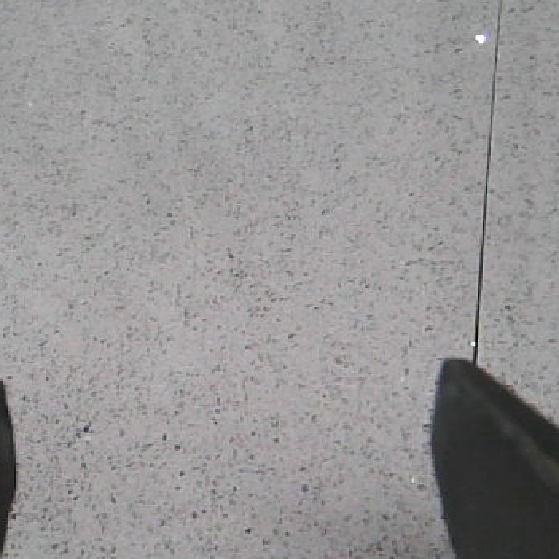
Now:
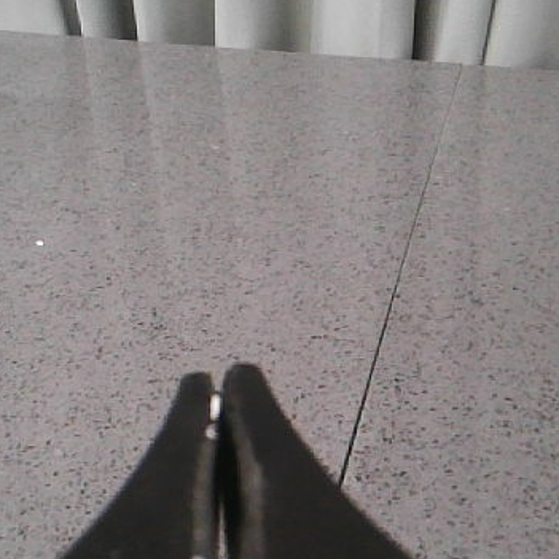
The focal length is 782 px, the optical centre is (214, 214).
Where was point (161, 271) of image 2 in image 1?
[224, 195]
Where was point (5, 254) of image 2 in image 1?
[51, 196]
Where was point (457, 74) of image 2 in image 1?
out of view
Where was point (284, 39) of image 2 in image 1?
out of view
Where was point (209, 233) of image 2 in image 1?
[264, 131]
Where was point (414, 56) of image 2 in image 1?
out of view
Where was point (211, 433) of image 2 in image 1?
on the gripper
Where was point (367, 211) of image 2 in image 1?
[436, 68]
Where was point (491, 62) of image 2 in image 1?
out of view
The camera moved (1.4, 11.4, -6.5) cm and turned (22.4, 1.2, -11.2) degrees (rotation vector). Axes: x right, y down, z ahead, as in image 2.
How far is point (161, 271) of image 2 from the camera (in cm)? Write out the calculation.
Match in image 1: (224, 195)
Lens distortion: small
Corrected for the turn = (224, 195) rotated by (-22.4, -1.2, 11.2) degrees = (180, 513)
Parallax in y = 513 - 271 = 242 px
Pixels from centre = 513 - 214 = 299 px
Depth = (focal length · move down - pixels from centre · move ahead) / parallax = (782 · 11.4 - 299 · (-6.5)) / 242 = (8914.8 - (-1943.5)) / 242 = 10858.3 / 242 = 44.9 cm
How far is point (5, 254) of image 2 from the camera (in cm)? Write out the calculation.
Match in image 1: (51, 196)
Lens distortion: small
Corrected for the turn = (51, 196) rotated by (-22.4, -1.2, 11.2) degrees = (-1, 477)
Parallax in y = 477 - 254 = 223 px
Pixels from centre = 477 - 214 = 263 px
Depth = (focal length · move down - pixels from centre · move ahead) / parallax = (782 · 11.4 - 263 · (-6.5)) / 223 = (8914.8 - (-1709.5)) / 223 = 10624.3 / 223 = 47.6 cm
